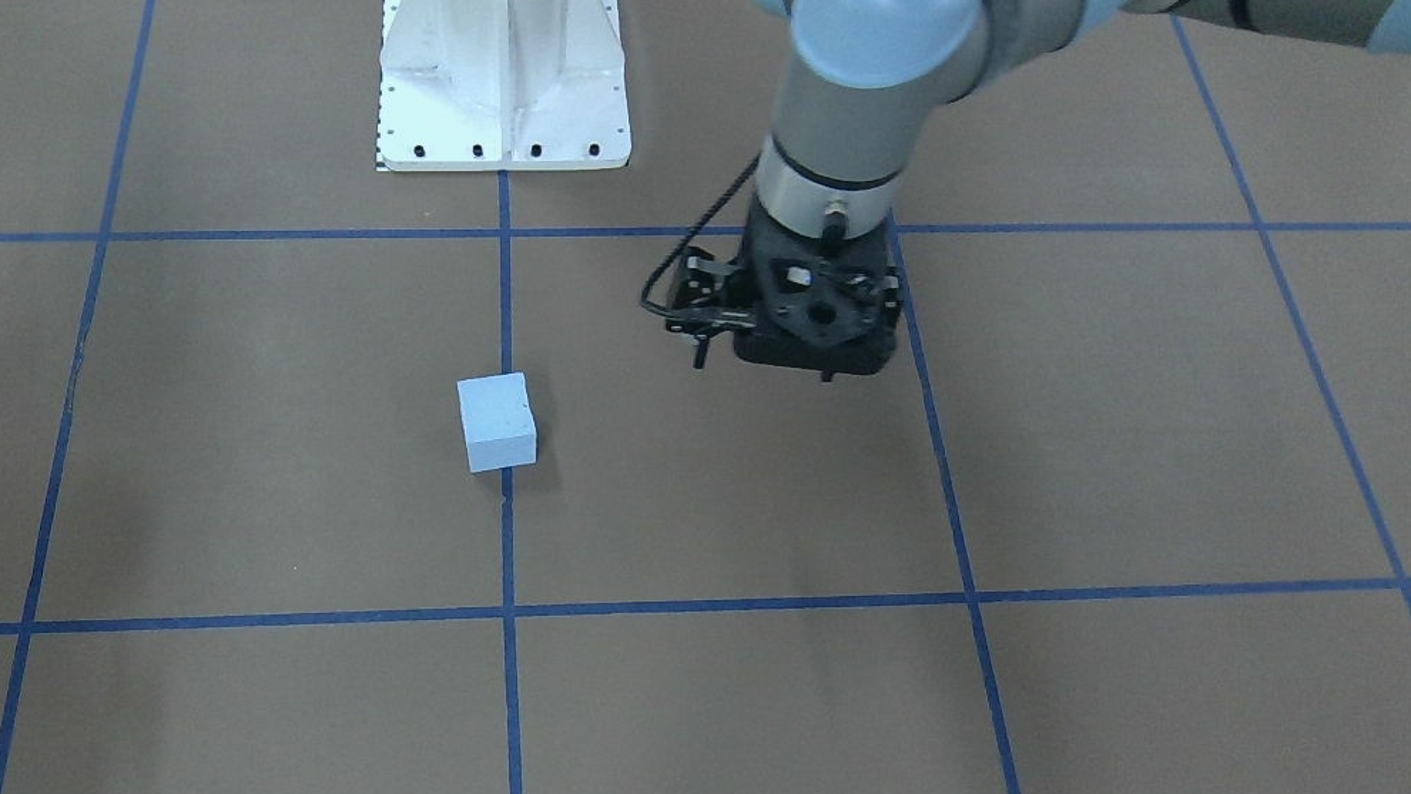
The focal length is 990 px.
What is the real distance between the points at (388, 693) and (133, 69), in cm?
74.6
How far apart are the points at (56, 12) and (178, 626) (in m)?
0.740
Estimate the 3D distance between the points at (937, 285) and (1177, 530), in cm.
32.0
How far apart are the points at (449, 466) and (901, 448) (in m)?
0.417
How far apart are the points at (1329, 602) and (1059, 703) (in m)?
0.281
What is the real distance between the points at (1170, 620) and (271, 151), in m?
0.966
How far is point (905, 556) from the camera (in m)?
0.875
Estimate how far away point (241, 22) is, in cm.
109.8
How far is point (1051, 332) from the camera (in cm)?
97.7
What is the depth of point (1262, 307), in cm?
100.7
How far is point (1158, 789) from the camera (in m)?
0.798
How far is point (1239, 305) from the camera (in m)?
1.009
